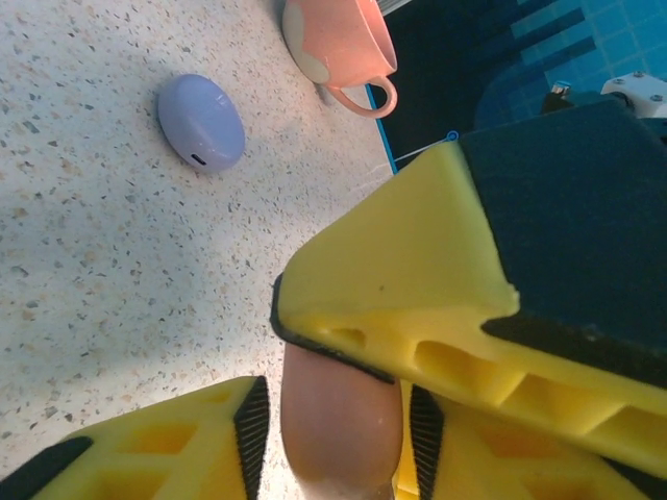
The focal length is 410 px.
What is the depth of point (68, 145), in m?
0.15
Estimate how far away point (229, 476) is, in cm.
6.5
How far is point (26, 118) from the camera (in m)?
0.14
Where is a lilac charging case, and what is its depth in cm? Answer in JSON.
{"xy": [200, 120], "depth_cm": 19.0}
